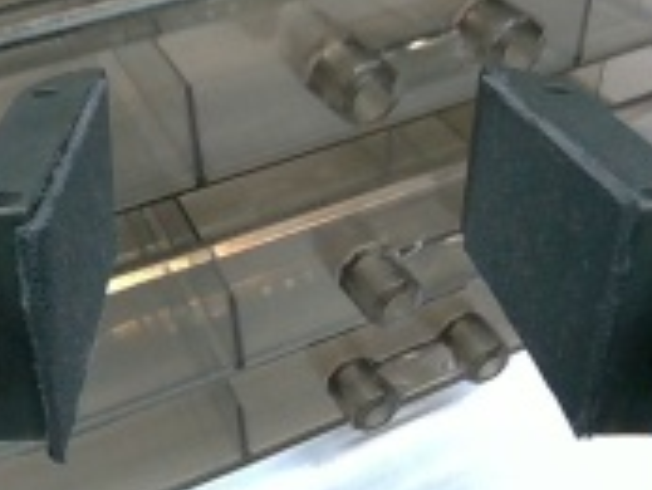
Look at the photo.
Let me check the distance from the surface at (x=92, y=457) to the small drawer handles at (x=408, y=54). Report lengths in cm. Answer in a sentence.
Going straight from the surface at (x=92, y=457) to the small drawer handles at (x=408, y=54) covers 8.9 centimeters.
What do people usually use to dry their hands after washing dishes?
A towel
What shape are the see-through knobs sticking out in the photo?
Short, rounded cylinders
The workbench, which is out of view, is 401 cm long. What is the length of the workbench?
The workbench is 401 cm long.
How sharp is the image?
The image is rather soft and blurry, with little fine detail.
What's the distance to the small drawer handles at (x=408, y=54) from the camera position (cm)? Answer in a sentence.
The small drawer handles at (x=408, y=54) sits 12.4 centimeters from the camera.
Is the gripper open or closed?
The gripper is open, with a wide gap between its two jaws.
